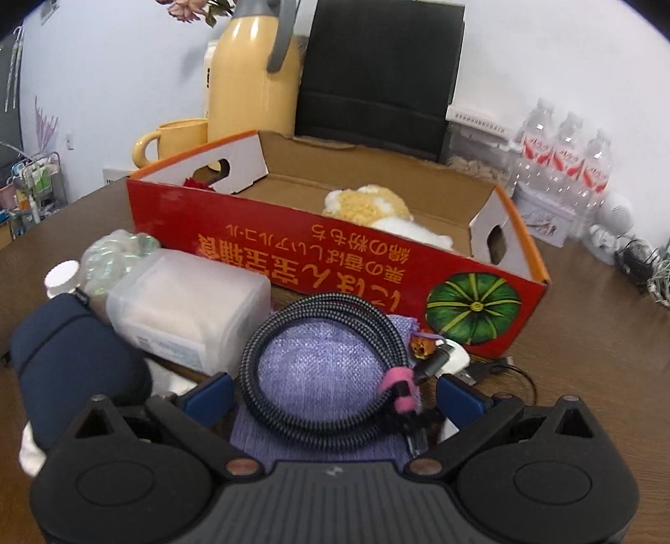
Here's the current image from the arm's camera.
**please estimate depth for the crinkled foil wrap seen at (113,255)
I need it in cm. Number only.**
15.9

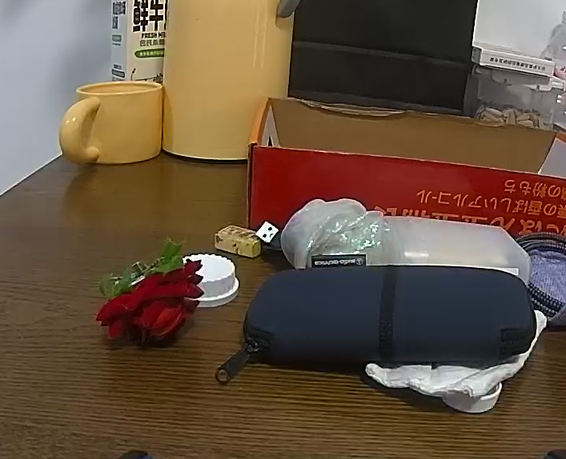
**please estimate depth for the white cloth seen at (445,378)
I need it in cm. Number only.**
25.4

